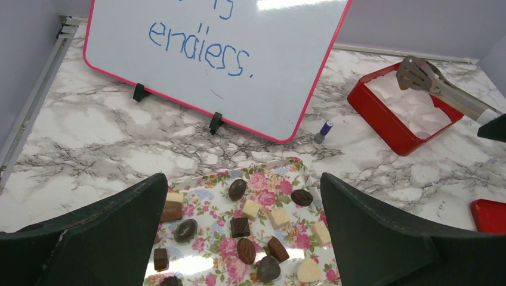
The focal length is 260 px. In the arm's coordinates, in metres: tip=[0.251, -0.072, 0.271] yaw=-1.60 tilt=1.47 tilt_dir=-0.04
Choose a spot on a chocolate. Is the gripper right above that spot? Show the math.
Chocolate: pixel (245, 250)
Spot straight below the gripper: (216, 262)
Offset right in the picture ≈ 0.039 m
Offset up in the picture ≈ 0.014 m
Picture right, in the arm's axes = (cos(yaw), sin(yaw)) = (cos(-1.60), sin(-1.60)) = (-0.029, -1.000)
Picture up, in the arm's axes = (-sin(yaw), cos(yaw)) = (1.000, -0.029)
Move = offset right · picture right + offset up · picture up = 0.039 · (-0.029, -1.000) + 0.014 · (1.000, -0.029) = (0.013, -0.039) m
Target = tip + move = (0.251, -0.072) + (0.013, -0.039) = (0.264, -0.111) m
Distance to move = √(0.013² + (-0.039)²) = 0.041 m
Lined up (within 0.02 m)? 0.041 ≥ 0.02, so no
